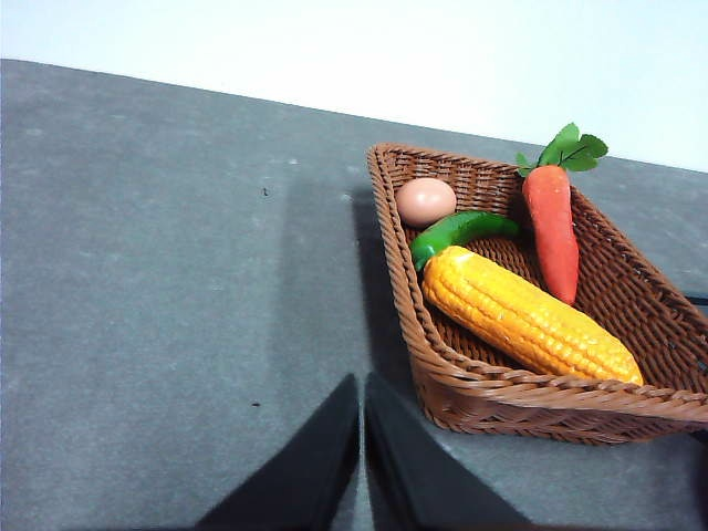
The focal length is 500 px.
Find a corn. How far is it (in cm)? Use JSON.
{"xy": [549, 336], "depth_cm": 28.4}
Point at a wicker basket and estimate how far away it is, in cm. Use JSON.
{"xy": [472, 389], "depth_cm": 21.9}
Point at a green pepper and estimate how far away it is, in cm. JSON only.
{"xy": [466, 226], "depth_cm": 40.9}
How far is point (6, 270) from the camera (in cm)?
30.9
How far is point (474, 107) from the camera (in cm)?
75.8
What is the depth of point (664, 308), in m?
0.326
